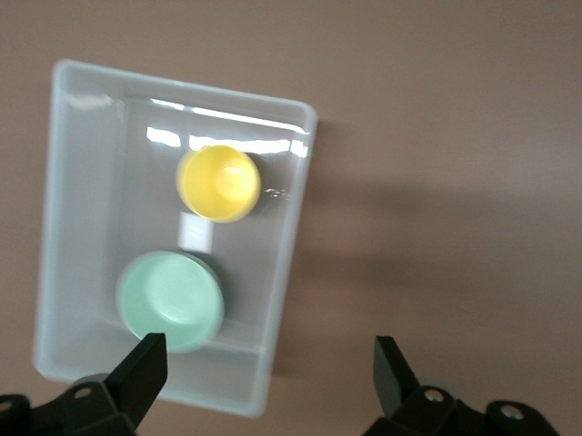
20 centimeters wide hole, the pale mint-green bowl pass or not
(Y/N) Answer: Y
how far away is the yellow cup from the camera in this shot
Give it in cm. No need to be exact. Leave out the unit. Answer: 42
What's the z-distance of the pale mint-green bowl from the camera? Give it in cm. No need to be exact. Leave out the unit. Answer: 45
